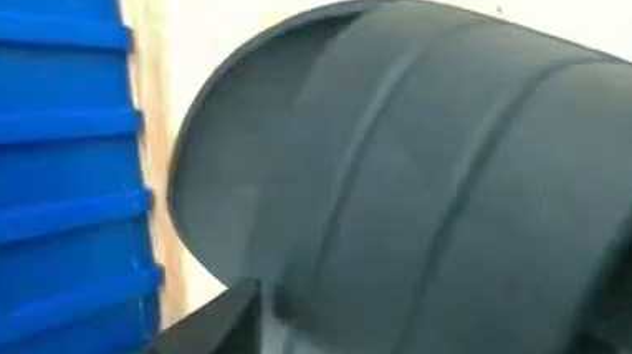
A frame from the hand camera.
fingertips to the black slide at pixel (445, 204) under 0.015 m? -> Nope.
